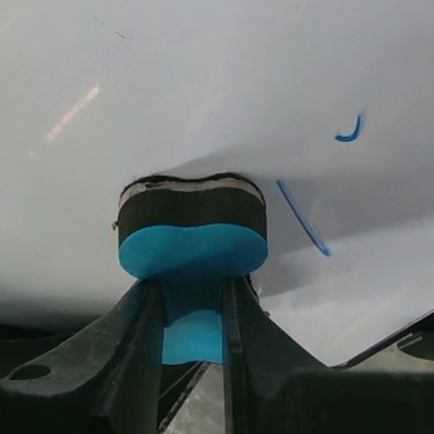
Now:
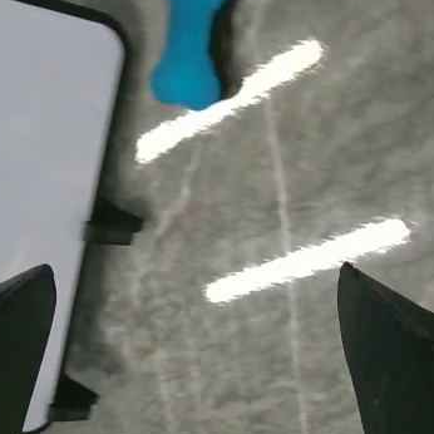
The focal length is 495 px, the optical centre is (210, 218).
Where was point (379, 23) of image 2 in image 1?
out of view
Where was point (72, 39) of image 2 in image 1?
out of view
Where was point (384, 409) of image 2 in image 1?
on the gripper
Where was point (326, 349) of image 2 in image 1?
out of view
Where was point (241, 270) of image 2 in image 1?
out of view
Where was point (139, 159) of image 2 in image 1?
out of view
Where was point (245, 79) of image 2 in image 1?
out of view
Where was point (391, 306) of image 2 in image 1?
on the gripper
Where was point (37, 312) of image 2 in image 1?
on the gripper
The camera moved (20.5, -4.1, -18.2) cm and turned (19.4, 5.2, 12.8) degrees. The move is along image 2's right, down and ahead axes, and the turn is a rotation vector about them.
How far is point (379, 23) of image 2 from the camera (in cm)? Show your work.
Same point in image 1: out of view, so can't triangulate
Estimated depth ~ 22.1 cm
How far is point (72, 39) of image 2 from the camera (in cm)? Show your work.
Same point in image 1: out of view, so can't triangulate
Estimated depth ~ 24.6 cm
